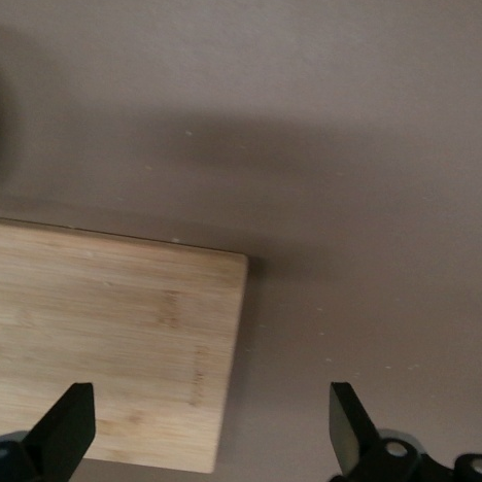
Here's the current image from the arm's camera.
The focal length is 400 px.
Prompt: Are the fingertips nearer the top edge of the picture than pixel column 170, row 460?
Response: Yes.

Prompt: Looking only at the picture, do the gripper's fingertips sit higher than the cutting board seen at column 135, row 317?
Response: No.

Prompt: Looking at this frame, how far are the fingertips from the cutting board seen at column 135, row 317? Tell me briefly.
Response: 18.4 cm, roughly.

